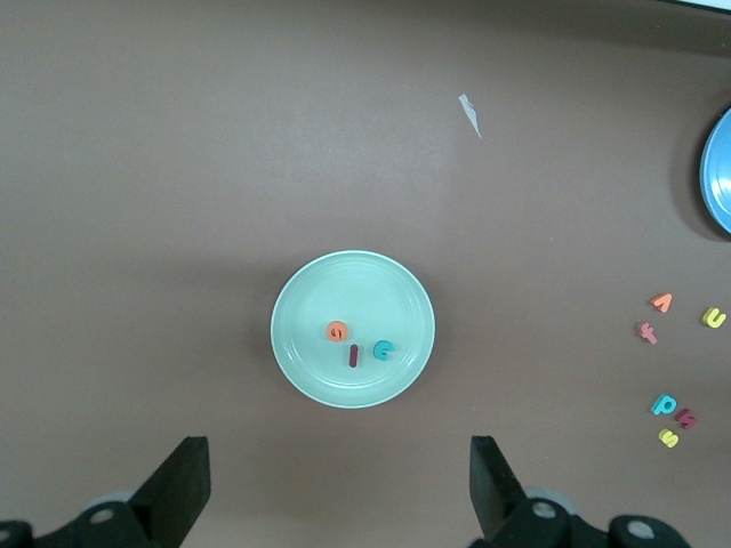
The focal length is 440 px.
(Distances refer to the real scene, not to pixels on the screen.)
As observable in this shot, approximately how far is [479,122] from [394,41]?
13.6 centimetres

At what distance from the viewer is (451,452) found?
60.0cm

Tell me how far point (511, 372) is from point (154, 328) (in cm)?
45.8

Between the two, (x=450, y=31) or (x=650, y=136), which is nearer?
(x=450, y=31)

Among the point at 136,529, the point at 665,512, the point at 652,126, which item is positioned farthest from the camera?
the point at 665,512

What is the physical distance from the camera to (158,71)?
0.490 meters

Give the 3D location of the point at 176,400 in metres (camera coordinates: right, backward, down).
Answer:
(-0.242, -0.554, 0.153)

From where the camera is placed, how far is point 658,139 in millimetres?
554

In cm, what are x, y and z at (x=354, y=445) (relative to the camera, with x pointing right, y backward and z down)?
(-1.9, -58.6, 22.1)

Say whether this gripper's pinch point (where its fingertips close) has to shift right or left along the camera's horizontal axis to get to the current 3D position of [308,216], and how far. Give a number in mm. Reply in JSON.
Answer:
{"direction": "left", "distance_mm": 62}

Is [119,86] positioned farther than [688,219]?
No

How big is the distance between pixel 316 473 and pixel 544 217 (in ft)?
1.463

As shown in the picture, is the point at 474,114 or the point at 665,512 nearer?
the point at 474,114

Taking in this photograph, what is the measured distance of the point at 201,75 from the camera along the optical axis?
49.5 centimetres

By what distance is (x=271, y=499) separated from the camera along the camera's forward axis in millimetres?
588

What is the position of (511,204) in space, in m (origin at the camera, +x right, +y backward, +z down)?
(0.177, -0.551, -0.092)

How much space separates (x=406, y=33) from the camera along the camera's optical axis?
1.662 feet

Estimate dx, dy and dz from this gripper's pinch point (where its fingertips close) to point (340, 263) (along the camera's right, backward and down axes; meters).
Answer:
(-0.024, -0.370, -0.081)

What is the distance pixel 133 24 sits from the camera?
480mm

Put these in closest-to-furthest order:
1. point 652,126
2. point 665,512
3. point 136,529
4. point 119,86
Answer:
1. point 136,529
2. point 119,86
3. point 652,126
4. point 665,512

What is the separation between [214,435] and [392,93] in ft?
1.571

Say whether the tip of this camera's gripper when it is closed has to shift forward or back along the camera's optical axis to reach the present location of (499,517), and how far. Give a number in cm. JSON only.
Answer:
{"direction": "back", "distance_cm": 4.9}

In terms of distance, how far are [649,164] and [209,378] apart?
619 mm

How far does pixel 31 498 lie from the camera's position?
1.832 feet

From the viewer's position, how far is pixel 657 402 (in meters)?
0.613

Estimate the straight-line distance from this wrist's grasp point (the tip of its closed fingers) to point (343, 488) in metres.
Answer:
0.484

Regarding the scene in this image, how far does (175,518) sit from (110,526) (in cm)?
2.7
